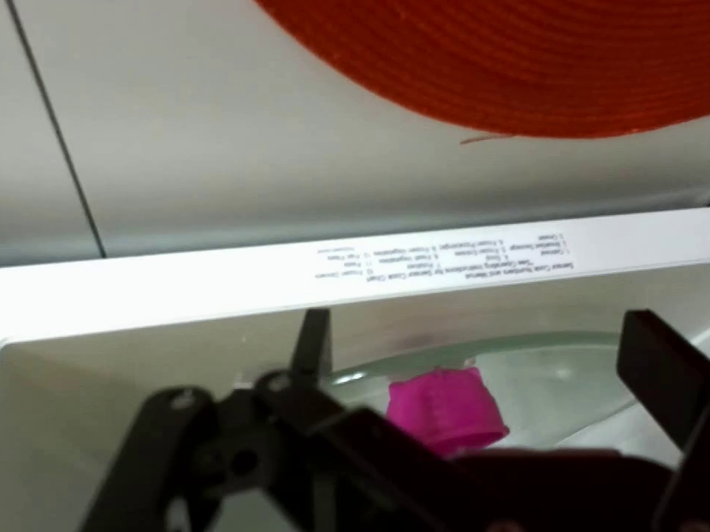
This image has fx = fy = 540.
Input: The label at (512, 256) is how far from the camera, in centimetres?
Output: 24.9
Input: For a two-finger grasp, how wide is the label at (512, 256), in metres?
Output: 0.018
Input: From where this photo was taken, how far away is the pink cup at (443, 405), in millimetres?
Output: 246
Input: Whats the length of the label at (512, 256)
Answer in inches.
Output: 4.7
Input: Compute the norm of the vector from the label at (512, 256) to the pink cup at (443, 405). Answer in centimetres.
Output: 7.5
